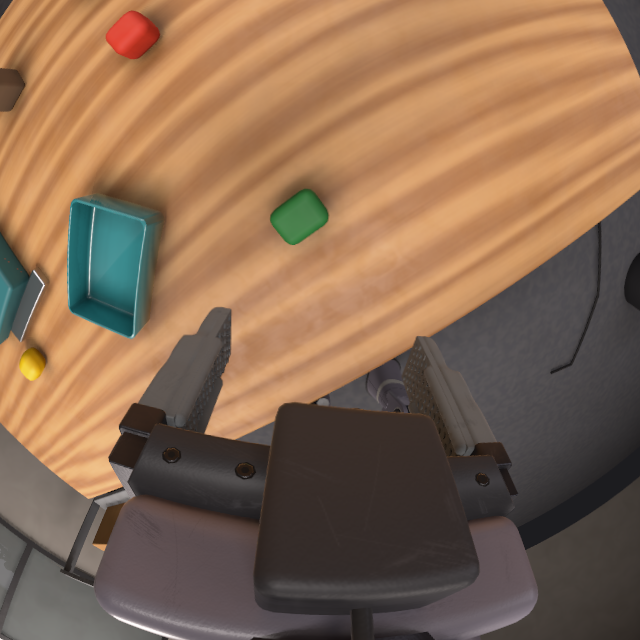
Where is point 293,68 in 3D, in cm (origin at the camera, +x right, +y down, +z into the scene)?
(-2.5, -24.2, 22.4)

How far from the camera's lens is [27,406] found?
470 millimetres

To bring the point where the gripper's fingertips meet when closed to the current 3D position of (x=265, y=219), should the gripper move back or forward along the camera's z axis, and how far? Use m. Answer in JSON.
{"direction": "forward", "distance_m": 0.142}

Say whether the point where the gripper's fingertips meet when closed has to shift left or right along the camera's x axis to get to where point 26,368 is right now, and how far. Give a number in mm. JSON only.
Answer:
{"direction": "left", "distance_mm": 510}

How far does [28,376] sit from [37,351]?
0.165ft

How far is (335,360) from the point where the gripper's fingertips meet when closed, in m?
0.230

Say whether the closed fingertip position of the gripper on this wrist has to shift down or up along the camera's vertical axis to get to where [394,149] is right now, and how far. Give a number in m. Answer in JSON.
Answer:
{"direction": "up", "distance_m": 0.181}

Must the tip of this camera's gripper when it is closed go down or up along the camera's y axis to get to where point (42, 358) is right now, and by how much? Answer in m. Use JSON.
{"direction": "down", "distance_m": 0.055}

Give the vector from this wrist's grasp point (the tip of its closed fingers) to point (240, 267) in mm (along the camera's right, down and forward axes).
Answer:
(-88, -71, 167)

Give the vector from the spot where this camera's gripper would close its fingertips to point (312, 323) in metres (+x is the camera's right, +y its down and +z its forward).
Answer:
(-0.010, -0.009, 0.200)

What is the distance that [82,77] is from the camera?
20.0 centimetres

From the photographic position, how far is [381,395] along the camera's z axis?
1.025 metres

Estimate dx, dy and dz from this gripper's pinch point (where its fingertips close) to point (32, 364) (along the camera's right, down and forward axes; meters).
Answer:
(-0.496, 0.064, 0.200)

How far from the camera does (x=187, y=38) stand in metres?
0.198

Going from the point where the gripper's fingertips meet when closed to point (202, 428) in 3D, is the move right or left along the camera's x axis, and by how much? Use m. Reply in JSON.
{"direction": "left", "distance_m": 0.047}

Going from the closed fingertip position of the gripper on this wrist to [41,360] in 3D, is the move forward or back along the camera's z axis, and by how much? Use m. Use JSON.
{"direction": "forward", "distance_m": 0.220}

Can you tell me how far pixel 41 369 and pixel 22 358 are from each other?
1.67 inches

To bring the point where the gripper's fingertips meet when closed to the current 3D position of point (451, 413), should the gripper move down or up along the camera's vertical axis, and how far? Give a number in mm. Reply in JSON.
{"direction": "down", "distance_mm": 22}

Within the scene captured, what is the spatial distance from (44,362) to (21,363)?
0.156ft

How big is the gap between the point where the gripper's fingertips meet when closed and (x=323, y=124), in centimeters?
22.2
